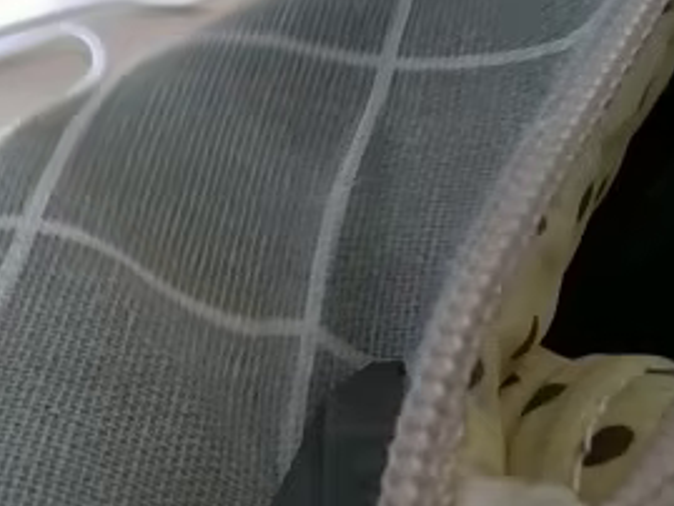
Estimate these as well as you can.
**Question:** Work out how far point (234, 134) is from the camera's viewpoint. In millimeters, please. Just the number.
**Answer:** 123

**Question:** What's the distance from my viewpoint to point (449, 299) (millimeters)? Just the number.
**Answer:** 71

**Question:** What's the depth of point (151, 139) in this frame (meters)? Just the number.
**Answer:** 0.119

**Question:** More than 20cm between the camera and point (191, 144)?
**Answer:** no

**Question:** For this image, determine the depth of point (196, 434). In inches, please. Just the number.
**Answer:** 3.7

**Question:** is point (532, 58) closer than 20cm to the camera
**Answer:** yes

